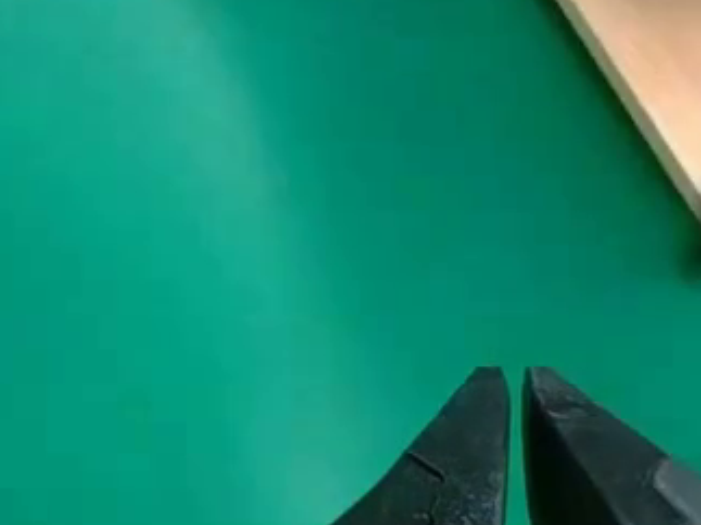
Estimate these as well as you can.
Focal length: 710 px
As seen in the photo, which lies farther from the camera: the point at (185, 150) or the point at (550, 309)? Reply in plain English.
The point at (185, 150) lies farther out.
Say the depth of the point at (85, 146). Reply in plain English.
I'd estimate 14.0 inches.
Has the point at (678, 139) got more than 20 inches of space between it and the camera?
no
Which is the far one, the point at (363, 228) or the point at (699, 515)? Reply in plain English.
The point at (363, 228), by depth.
